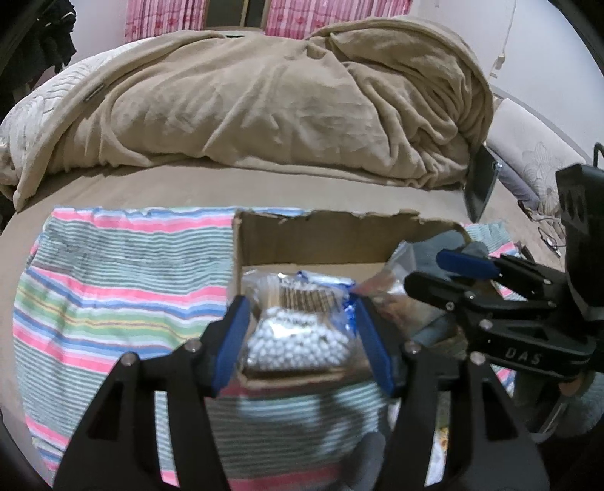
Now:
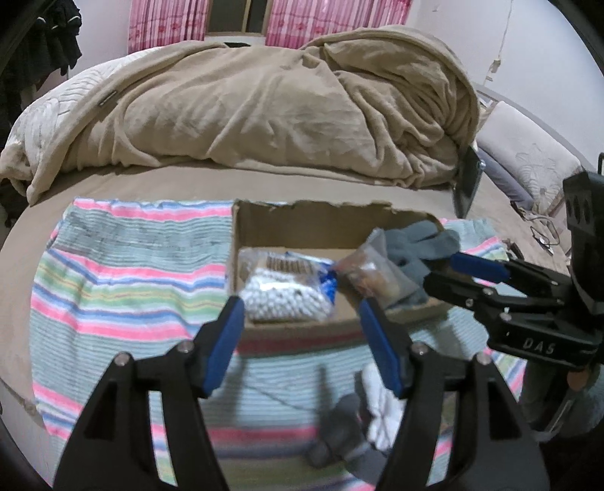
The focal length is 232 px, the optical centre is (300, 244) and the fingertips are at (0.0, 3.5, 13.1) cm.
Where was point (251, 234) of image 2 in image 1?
[257, 250]
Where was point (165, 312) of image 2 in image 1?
[156, 347]
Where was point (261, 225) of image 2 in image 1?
[267, 239]
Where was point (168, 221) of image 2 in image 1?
[158, 233]
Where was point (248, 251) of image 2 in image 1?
[254, 273]
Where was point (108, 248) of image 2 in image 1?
[92, 265]
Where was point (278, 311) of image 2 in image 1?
[297, 362]
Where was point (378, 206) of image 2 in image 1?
[405, 216]
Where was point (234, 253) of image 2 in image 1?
[236, 274]
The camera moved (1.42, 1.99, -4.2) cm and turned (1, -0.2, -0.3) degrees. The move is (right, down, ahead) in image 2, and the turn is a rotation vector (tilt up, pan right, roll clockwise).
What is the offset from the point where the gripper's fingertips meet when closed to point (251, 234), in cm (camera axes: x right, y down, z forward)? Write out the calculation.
Match in image 1: (257, 250)
Lens distortion: small
Without the rotation = (257, 250) rotated by (-1, 0.2, 0.3) degrees = (258, 254)
Shift in y = 254 - 234 = 20 px
Pixels from centre = 254 - 244 = 10 px
Depth = (focal length · move down - pixels from centre · move ahead) / shift = (232 · 1.99 - 10 · (-4.2)) / 20 = (461.68 - (-42)) / 20 = 503.68 / 20 = 25.2 cm
Right of the camera = (x - centre x) · depth / focal length = (251 - 300) · 25.2 / 232 = -5.3 cm
Down from the camera = (y - centre y) · depth / focal length = (234 - 244) · 25.2 / 232 = -1.1 cm
Offset = (right, down, depth) - fingertips = (-5.3, -1.1, 25.2) - (0.0, 3.5, 13.1) = (-5.3, -4.6, 12.1) cm
If I closed now, would that point be between the fingertips? no
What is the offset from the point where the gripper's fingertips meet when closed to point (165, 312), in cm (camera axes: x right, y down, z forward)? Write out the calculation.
Match in image 1: (156, 347)
Lens distortion: too large to triangulate
Estimated depth ≈ 18.4 cm
Right of the camera ≈ -12.7 cm
Down from the camera ≈ 6.4 cm
Offset = (right, down, depth) - fingertips = (-12.7, 6.4, 18.4) - (0.0, 3.5, 13.1) = (-12.7, 2.9, 5.3) cm
If I closed now, would that point be between the fingertips? no
